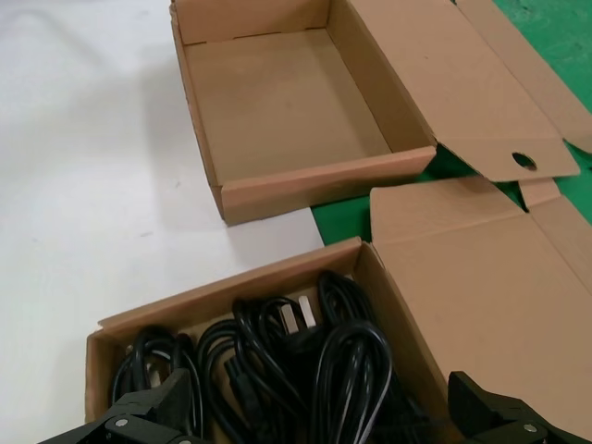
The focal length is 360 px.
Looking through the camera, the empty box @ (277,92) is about 38 centimetres away.
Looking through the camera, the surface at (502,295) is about 26 centimetres away.
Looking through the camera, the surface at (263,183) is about 26 centimetres away.
